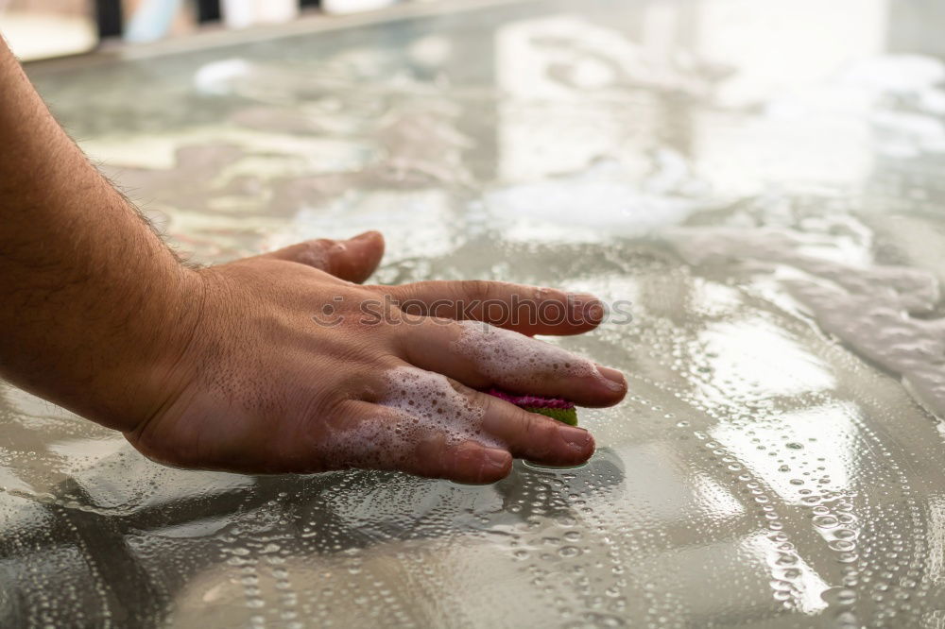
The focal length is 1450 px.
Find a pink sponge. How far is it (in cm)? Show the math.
Location: (541, 405)
Opposite edges: (487, 391), (576, 416)
Apparent size = sqrt((576 - 487)**2 + (416 - 391)**2) = 92 px
Actual size ~ 3.6 cm
Depth = focal length * actual size / apparent size = 1450 * 3.6 / 92 = 56.7 cm
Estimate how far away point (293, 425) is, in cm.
53.6
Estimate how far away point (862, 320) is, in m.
0.649
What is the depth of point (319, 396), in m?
0.543
